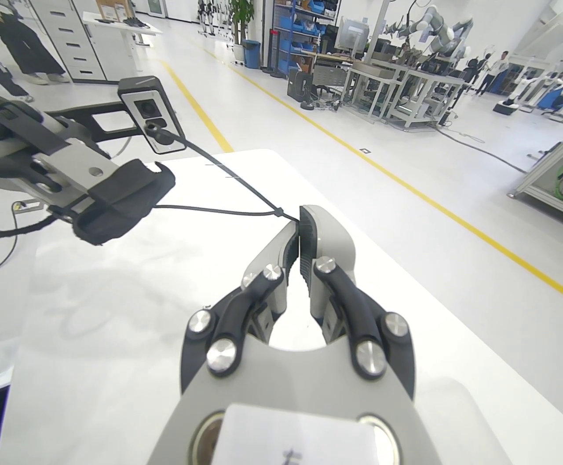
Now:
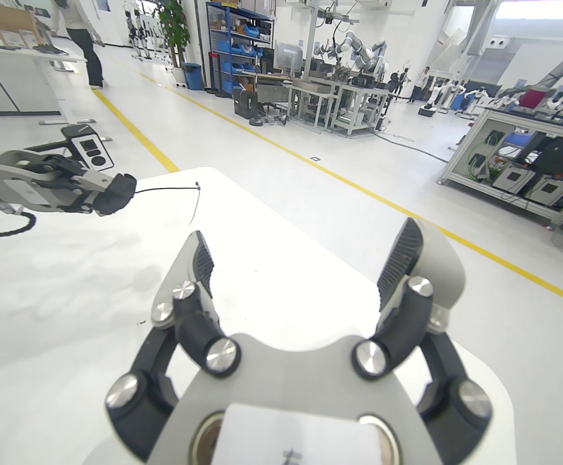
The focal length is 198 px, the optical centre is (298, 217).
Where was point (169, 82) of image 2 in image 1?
[228, 59]
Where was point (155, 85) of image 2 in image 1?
[215, 61]
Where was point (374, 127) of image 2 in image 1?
[437, 122]
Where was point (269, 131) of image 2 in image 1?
[320, 116]
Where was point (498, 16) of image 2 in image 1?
out of view
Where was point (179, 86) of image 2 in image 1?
[237, 63]
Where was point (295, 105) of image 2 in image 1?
[350, 90]
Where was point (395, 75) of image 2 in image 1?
[474, 61]
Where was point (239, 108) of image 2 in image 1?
[292, 90]
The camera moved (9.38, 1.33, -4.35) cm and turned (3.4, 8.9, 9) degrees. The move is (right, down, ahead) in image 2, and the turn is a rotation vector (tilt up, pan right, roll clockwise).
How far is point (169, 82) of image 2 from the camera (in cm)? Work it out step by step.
Same point in image 1: (228, 59)
Lens distortion: small
With the camera's turn undone = (228, 59) rotated by (-3.4, -8.9, -9) degrees = (171, 81)
Disparity in x = 171 - 169 = 2 px, too small to triangulate
Depth by eye ≈ 502.9 cm
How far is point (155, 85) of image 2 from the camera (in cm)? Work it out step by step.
Same point in image 1: (215, 61)
Lens distortion: small
With the camera's turn undone = (215, 61) rotated by (-3.4, -8.9, -9) degrees = (156, 84)
Disparity in x = 156 - 155 = 1 px, too small to triangulate
Depth by eye ≈ 461.6 cm
